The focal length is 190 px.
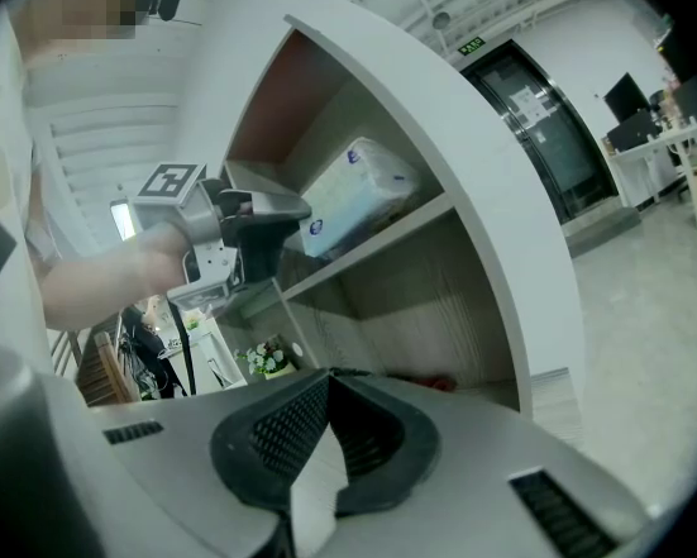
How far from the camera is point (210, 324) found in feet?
5.158

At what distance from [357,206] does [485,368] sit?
0.313 m

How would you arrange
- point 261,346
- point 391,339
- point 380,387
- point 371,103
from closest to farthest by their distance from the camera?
point 380,387 < point 371,103 < point 391,339 < point 261,346

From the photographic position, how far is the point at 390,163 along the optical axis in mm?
175

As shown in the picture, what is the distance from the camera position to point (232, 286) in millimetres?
184

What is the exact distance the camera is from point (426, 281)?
28.4cm

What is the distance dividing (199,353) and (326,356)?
6.166ft

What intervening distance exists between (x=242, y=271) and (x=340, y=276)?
0.209m

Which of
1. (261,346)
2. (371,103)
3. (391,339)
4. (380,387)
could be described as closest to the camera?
(380,387)

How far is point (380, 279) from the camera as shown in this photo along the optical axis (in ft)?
1.087

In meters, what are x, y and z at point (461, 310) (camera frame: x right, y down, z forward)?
(0.168, 0.047, 0.265)

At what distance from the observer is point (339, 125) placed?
27.3 centimetres

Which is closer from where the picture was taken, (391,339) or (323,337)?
(323,337)

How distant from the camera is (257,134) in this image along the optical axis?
26.1 cm

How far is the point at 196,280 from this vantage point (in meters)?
0.149

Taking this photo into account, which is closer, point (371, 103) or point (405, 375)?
point (371, 103)

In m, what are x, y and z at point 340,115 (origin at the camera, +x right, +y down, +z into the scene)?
(-0.007, -0.277, 0.264)

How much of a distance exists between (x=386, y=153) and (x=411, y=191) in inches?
1.93

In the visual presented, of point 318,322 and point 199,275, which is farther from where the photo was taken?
point 318,322

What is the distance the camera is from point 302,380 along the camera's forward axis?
0.294ft

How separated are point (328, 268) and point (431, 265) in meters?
0.159

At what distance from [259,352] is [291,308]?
39.9 centimetres

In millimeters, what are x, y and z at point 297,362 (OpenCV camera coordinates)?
(-171, 291, 616)
